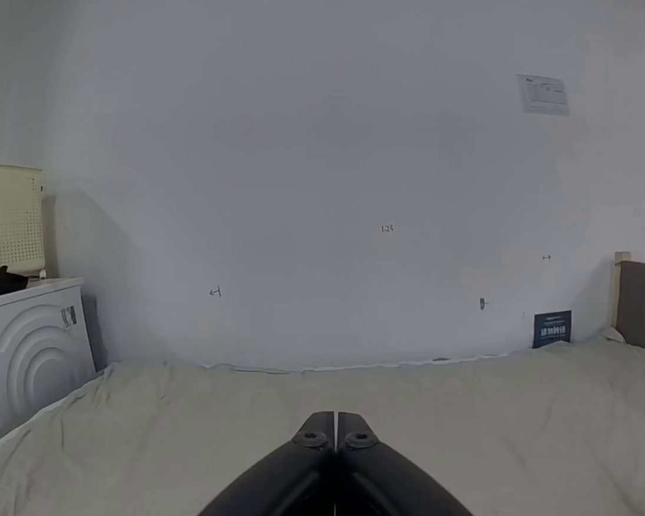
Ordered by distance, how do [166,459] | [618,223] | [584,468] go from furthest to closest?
[618,223] → [166,459] → [584,468]

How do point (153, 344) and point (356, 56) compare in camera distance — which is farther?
point (153, 344)

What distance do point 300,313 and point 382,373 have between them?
0.360m

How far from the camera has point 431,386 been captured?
2.897ft

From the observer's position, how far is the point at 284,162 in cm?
115.2

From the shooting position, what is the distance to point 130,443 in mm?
621

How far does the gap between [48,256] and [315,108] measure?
4.737ft

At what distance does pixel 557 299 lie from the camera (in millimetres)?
1075

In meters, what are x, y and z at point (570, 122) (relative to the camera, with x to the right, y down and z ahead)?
(0.964, -0.543, 1.017)

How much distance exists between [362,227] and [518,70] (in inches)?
34.82

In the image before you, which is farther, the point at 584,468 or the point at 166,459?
the point at 166,459

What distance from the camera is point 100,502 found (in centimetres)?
41.5

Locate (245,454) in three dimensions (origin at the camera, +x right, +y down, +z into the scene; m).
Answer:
(-0.165, 0.407, 0.612)

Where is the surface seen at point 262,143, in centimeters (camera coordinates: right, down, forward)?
(-21.7, -41.1, 115.4)

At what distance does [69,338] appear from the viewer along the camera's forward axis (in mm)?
1069

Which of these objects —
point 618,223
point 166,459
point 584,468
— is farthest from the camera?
point 618,223

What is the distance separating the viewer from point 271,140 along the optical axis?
115.0 centimetres

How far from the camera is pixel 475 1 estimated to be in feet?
3.324

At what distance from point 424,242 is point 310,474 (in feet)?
3.651

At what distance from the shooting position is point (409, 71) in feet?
3.529

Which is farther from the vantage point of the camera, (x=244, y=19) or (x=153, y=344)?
(x=153, y=344)

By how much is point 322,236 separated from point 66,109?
4.711 feet

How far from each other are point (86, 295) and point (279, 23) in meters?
1.423
